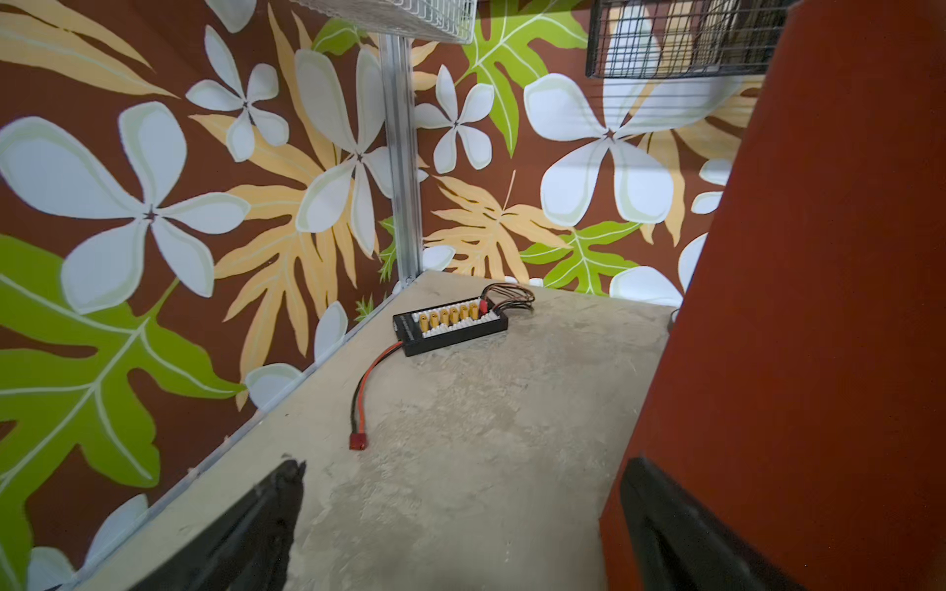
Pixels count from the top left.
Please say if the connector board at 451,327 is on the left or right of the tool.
left
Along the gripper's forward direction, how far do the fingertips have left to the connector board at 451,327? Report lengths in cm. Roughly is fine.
29 centimetres
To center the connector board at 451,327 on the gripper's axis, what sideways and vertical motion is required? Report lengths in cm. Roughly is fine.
left: 2 centimetres and down: 14 centimetres
